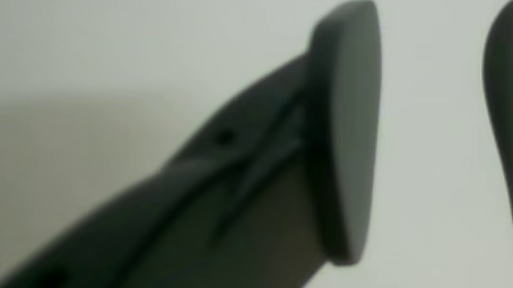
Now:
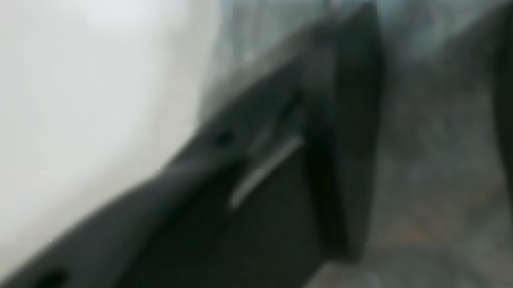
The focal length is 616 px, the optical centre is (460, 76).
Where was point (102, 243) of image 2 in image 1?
on the gripper
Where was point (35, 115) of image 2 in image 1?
out of view
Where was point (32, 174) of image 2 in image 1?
out of view
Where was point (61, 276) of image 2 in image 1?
on the gripper
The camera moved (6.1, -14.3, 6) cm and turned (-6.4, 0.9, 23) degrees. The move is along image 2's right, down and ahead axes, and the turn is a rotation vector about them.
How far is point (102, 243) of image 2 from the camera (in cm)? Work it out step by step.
Match in image 1: it moves with the camera, so can't triangulate
Depth by eye: about 6.3 cm
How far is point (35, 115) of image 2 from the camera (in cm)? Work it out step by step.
Match in image 1: out of view, so can't triangulate
Depth by eye: about 13.1 cm
